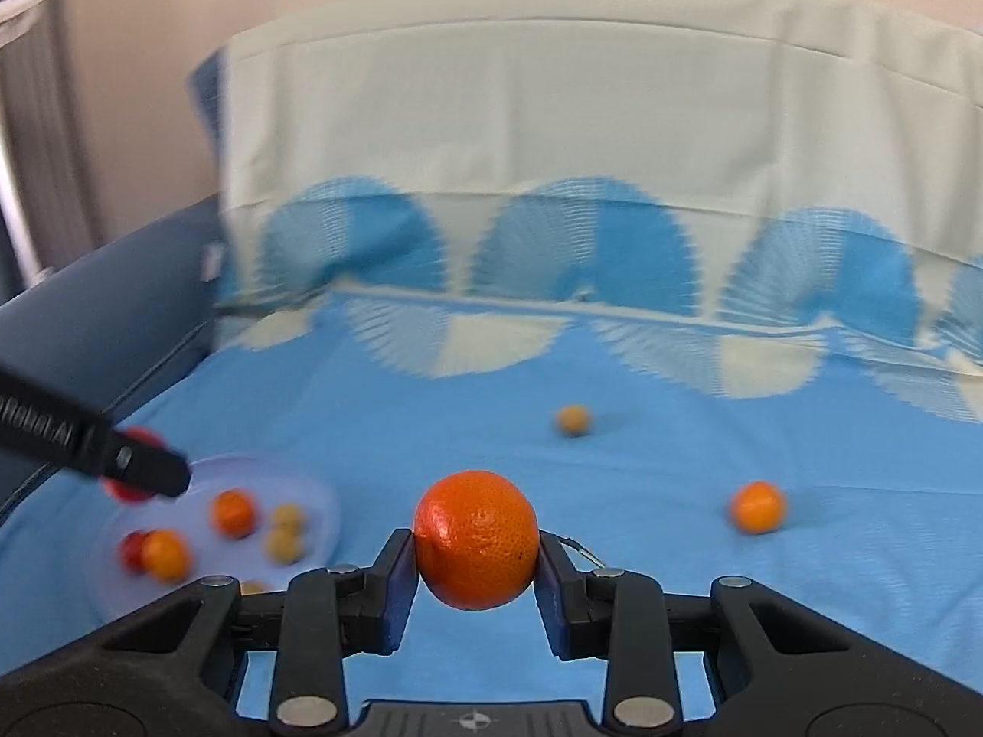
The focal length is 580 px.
The bright orange mandarin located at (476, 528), when compared with the red tomato located at (132, 546) in the photo, sits on the right.
Horizontally in the image, the plate located at (115, 591) is, relative to the small yellow fruit located at (574, 421), to the left.
depth from camera, the bright orange mandarin vs the red tomato located at (132, 546): closer
Pushing the plate located at (115, 591) to the bright orange mandarin moves it, in depth from the camera, closer
depth from camera, the bright orange mandarin vs the small yellow fruit located at (574, 421): closer
The way the small yellow fruit located at (574, 421) must go, vertically in the frame, to land at the plate located at (115, 591) is down.
Looking at the image, the red tomato located at (132, 546) is positioned relative to the small yellow fruit located at (574, 421) in this vertical direction: down.
